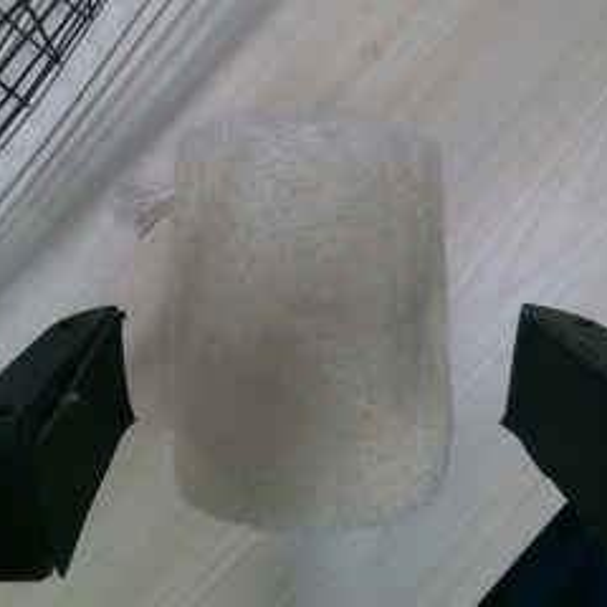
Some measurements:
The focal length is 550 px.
Q: how wide would u say the pale beige loofah sponge located at column 312, row 403 is
No need to be exact.
A: Probably around 0.05 m.
Q: What's the camera's distance to the pale beige loofah sponge located at column 312, row 403? No need to be exact.
A: About 0.10 m.
